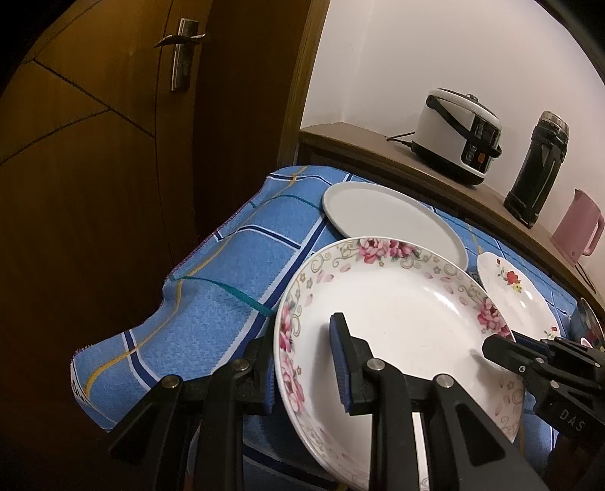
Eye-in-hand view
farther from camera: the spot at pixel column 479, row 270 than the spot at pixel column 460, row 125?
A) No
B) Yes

A) No

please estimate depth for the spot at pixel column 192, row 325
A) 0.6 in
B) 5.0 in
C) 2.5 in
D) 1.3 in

B) 5.0 in

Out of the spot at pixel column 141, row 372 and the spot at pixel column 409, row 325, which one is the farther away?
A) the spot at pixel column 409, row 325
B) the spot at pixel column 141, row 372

A) the spot at pixel column 409, row 325

